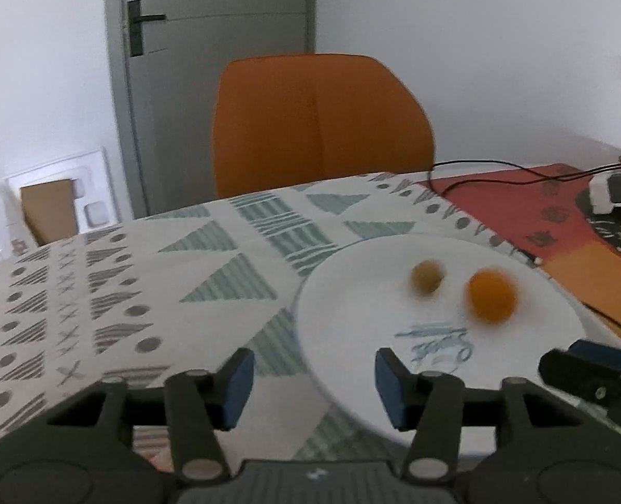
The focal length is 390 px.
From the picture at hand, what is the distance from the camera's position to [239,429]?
0.205m

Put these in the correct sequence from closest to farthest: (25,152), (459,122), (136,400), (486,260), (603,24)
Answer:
1. (136,400)
2. (486,260)
3. (603,24)
4. (459,122)
5. (25,152)

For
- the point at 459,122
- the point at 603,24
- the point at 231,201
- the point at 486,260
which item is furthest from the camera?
the point at 459,122

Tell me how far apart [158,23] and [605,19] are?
1460 mm

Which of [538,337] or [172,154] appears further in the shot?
[172,154]

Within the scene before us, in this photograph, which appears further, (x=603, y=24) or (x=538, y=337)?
(x=603, y=24)

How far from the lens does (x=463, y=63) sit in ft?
3.006

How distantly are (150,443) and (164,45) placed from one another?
4.984ft

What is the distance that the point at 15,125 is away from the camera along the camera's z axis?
1.137m

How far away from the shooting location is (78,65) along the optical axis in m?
1.167

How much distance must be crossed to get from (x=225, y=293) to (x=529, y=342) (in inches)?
9.46

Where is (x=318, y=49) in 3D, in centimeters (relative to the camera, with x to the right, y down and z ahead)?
(3.4, -90.3, 155.4)

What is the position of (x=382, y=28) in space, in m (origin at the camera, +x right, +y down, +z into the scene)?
(0.245, -0.780, 1.162)

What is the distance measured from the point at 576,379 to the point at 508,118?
0.903 m

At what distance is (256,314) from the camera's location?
0.948ft

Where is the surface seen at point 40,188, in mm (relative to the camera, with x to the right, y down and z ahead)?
(-1092, -268, 1268)

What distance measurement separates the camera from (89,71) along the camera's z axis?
1.203m

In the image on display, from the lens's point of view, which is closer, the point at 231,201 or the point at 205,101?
the point at 231,201

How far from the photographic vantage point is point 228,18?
135.2cm

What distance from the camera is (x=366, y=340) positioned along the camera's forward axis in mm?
258

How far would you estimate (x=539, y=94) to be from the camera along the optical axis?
2.416 feet

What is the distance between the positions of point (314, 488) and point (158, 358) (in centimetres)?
22.2

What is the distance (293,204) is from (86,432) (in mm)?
401
